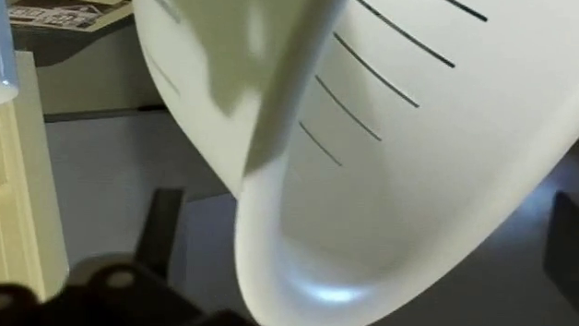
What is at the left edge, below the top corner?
It is a pale, cream-coloured upright object, only partly in view.
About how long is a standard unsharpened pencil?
About 19 cm
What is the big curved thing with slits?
A white slotted object, likely a colander
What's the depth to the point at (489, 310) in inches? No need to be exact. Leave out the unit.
142
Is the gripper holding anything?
It doesn't appear to be holding anything.
